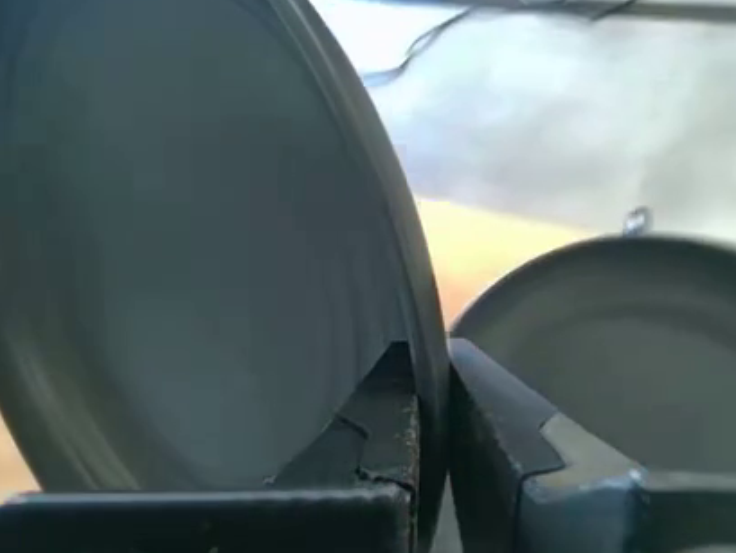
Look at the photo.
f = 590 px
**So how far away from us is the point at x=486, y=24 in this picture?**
182.4 centimetres

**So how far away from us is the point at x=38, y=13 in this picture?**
15.2 centimetres

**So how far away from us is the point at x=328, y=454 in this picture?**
6.4 centimetres

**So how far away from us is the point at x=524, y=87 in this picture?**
166.0 centimetres

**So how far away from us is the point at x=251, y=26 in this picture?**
11.5 centimetres

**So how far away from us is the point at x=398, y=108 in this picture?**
177.1 centimetres

